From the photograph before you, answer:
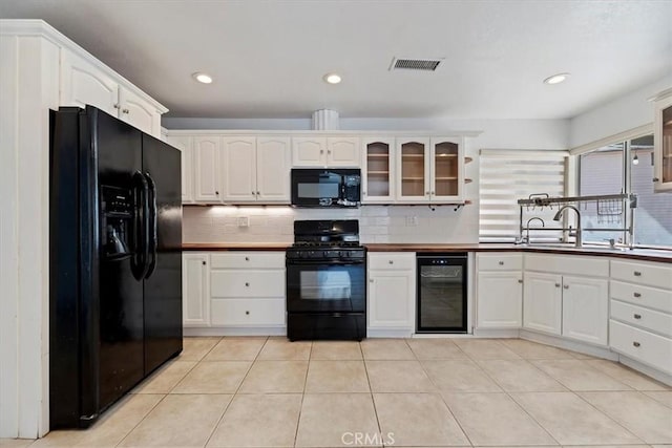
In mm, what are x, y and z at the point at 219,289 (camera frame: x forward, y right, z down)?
(3010, -1121, 629)

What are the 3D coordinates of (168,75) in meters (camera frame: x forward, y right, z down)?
(2.58, -1.39, -1.23)

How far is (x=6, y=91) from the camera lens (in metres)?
1.57

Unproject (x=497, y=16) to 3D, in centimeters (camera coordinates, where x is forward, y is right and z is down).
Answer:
(186, 96, -124)

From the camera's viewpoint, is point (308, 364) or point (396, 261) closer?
point (308, 364)

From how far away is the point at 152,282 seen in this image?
7.11 feet

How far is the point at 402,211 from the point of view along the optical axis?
3.57 m

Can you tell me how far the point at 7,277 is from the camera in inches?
62.1

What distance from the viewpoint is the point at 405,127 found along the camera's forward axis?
3.65m

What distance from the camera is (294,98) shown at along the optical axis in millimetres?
3039

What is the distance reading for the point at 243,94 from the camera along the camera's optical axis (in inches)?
117

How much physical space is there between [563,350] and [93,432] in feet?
11.2

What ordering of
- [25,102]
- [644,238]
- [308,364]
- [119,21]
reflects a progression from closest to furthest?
[25,102] → [119,21] → [308,364] → [644,238]

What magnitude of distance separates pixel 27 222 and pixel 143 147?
29.7 inches

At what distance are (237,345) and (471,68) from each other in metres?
3.09

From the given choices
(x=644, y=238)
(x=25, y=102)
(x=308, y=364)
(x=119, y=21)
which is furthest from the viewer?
(x=644, y=238)

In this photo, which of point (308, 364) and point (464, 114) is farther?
point (464, 114)

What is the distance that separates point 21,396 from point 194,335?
1513 millimetres

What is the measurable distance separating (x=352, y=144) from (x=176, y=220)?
1.83 metres

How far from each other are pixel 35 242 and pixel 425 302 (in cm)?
285

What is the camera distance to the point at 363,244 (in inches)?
128

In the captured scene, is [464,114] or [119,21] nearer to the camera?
[119,21]

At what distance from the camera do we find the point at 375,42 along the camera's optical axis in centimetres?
212
